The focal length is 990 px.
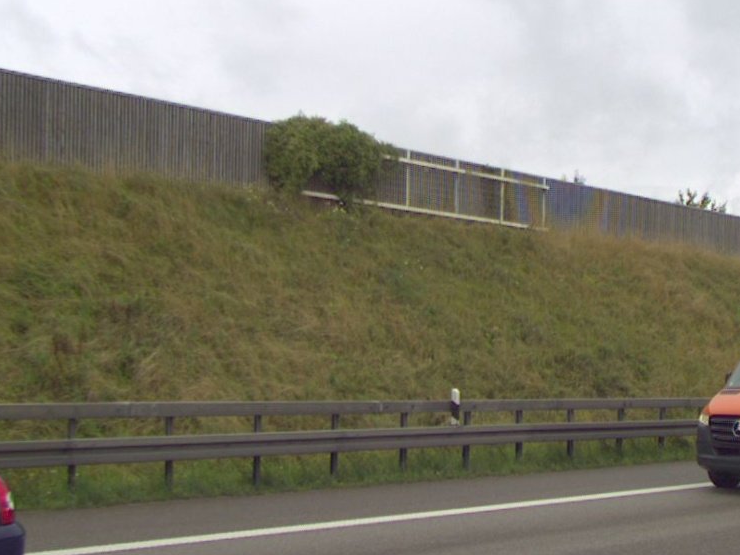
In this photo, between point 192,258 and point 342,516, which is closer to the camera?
point 342,516

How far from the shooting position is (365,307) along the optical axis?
2379 centimetres

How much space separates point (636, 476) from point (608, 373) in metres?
10.3

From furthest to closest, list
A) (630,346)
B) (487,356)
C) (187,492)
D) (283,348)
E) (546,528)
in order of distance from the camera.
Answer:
1. (630,346)
2. (487,356)
3. (283,348)
4. (187,492)
5. (546,528)

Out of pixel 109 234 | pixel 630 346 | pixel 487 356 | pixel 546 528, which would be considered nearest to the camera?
pixel 546 528

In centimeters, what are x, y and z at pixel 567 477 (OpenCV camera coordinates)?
(305, 295, 1493)

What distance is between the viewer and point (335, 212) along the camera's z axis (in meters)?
27.9

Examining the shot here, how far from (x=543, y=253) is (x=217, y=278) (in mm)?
12461

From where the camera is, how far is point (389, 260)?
88.6 ft

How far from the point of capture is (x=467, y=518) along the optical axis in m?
10.4

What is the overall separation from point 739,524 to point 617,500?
2.13m

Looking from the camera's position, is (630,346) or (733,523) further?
(630,346)

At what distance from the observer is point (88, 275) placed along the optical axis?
20546mm

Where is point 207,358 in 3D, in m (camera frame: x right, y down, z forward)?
(-3.13, 1.53, 19.49)

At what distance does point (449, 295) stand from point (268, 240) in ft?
16.4

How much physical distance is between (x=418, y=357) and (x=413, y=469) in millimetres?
7945

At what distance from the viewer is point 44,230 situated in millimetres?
21612

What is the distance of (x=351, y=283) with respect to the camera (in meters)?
25.1

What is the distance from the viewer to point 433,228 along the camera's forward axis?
29750 mm

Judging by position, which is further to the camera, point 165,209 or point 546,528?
point 165,209

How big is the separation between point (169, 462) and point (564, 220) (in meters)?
24.7

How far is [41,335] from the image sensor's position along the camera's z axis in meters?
18.4

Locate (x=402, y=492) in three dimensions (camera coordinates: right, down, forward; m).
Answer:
(0.43, 2.73, 12.94)
